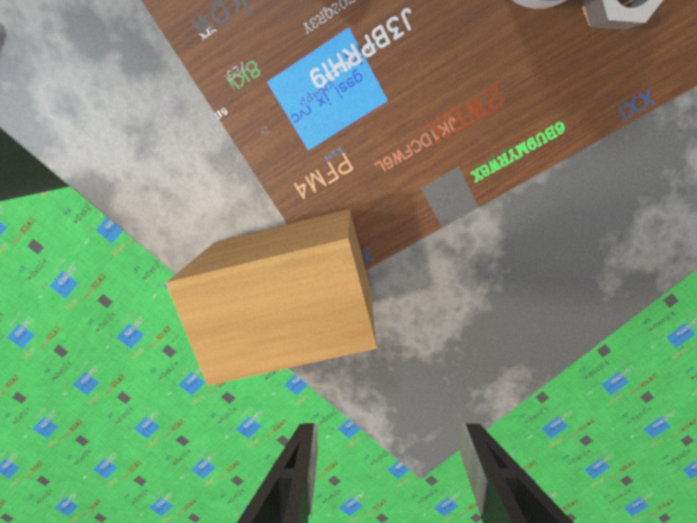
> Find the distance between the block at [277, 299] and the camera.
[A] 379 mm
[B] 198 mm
[B]
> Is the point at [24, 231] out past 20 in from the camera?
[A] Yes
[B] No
[A]
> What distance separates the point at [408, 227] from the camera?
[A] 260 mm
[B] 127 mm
[A]
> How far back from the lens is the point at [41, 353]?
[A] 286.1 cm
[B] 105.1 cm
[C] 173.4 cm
[B]
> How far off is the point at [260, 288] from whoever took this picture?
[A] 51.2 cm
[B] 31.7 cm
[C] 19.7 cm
[C]
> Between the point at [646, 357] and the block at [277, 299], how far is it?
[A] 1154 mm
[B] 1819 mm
[A]
